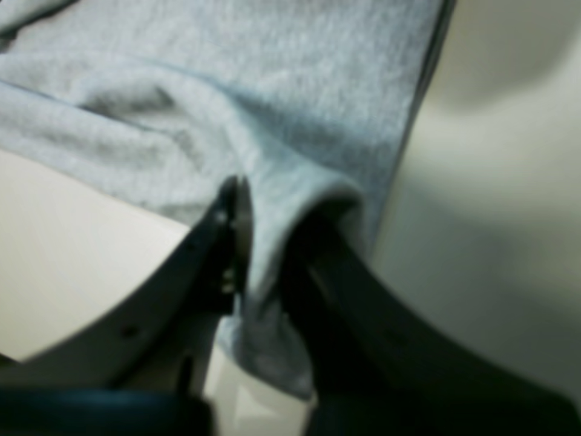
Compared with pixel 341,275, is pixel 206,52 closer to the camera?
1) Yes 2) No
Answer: 2
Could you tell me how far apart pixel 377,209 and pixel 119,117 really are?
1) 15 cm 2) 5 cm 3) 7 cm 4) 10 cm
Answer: 1
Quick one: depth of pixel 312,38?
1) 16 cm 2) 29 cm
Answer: 1
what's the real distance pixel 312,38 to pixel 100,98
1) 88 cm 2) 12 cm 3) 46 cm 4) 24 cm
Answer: 2
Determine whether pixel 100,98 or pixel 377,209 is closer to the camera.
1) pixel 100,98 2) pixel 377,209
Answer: 2
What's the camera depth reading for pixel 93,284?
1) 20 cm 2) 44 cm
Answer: 1
